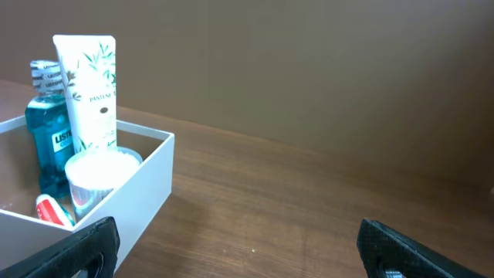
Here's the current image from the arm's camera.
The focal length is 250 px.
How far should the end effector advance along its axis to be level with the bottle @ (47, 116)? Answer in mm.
192 mm

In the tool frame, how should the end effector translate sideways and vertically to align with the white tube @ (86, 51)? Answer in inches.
6.9 in to the left, 1.8 in up

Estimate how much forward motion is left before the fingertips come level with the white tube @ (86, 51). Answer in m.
0.217 m

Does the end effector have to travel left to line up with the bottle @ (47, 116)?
yep

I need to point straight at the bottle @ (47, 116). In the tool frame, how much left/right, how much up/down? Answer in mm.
224 mm to the left, 23 mm down

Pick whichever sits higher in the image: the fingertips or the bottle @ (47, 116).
the bottle @ (47, 116)

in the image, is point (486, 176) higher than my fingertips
yep

